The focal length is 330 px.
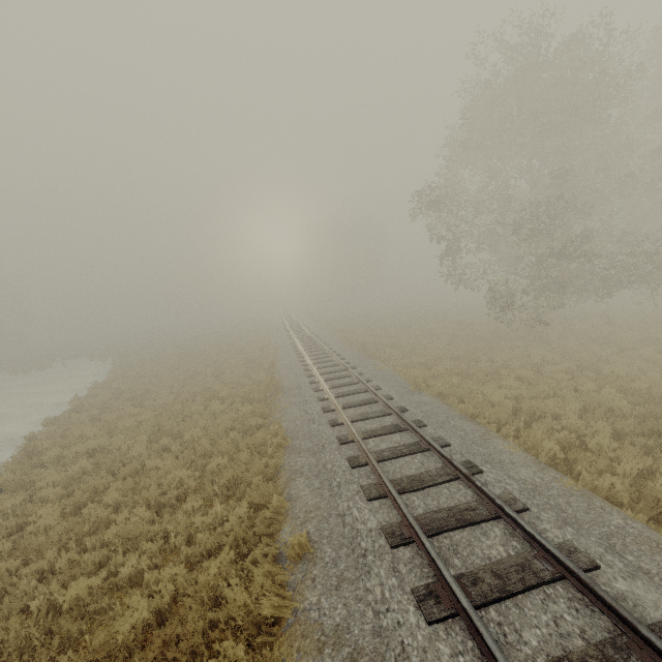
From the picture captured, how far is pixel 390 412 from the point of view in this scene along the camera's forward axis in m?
10.4

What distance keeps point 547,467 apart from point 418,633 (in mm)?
4802

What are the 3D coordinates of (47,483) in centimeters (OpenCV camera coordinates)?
(-838, 450, 977)

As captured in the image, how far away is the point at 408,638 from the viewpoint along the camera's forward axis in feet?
12.8

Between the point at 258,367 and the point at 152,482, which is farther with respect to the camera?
the point at 258,367

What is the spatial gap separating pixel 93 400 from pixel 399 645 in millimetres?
20254

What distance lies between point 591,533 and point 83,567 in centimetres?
880

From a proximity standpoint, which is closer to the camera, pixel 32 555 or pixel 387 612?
pixel 387 612

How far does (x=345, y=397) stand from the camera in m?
12.4

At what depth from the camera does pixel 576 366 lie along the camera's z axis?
42.6 feet

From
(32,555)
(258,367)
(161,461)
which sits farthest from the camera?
(258,367)

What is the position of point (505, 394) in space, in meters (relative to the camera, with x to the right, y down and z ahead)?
(6.28, 2.29, 11.93)

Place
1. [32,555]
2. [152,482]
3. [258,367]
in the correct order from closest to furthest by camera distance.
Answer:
[32,555]
[152,482]
[258,367]

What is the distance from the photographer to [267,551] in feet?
19.4

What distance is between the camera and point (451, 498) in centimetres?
618

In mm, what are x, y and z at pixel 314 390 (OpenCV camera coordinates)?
(-658, 2441, 13586)

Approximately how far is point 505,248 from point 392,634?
27.8m

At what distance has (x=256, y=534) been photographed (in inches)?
252

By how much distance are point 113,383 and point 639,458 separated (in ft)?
80.3

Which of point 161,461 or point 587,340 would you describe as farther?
point 587,340

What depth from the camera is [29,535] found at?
7.46 metres
